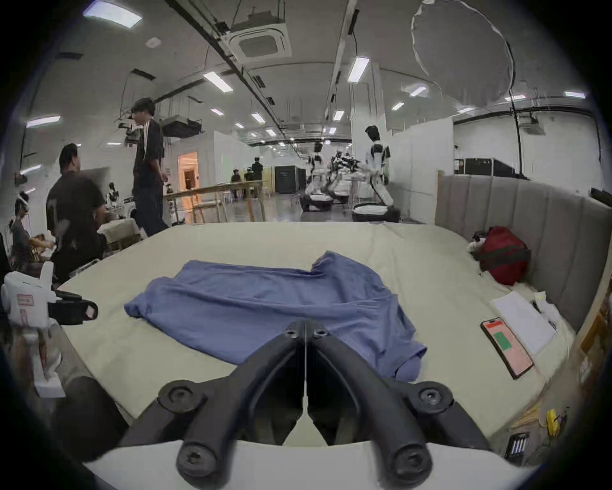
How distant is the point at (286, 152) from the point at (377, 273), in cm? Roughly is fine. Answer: 834 cm
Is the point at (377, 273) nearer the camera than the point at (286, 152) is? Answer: yep
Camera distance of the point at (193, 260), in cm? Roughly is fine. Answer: 57 cm
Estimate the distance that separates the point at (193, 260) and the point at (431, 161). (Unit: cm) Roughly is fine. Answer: 318 cm
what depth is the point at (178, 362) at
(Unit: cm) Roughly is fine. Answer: 22 cm
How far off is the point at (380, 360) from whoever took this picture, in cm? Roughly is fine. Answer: 23 cm
